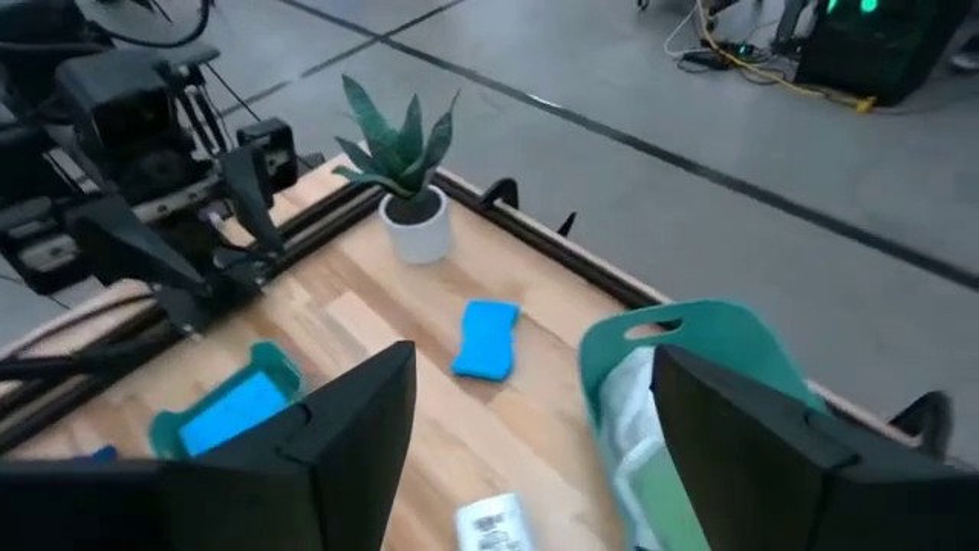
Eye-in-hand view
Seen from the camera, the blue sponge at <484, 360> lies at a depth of 592 millimeters.
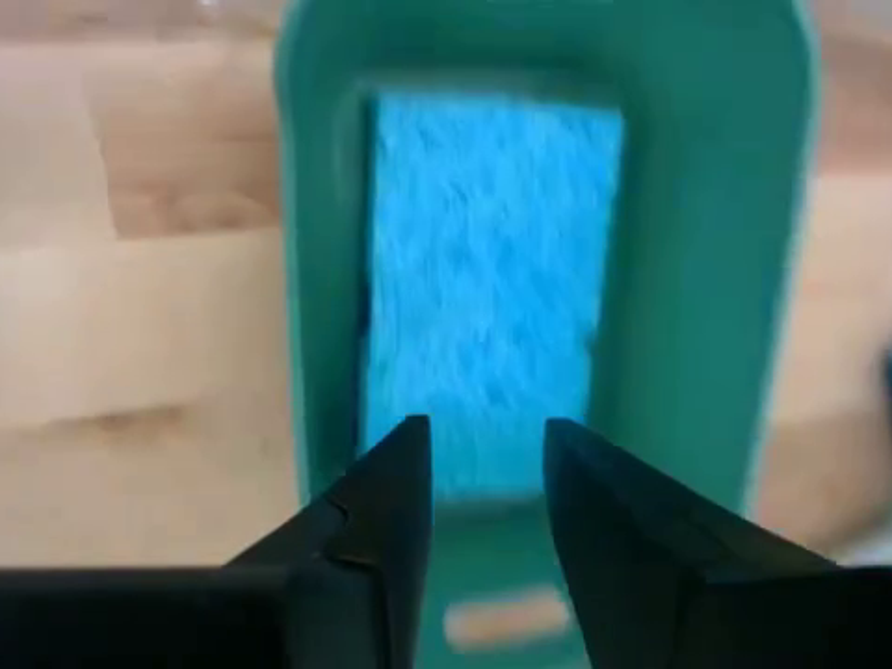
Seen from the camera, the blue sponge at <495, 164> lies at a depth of 143 millimeters.
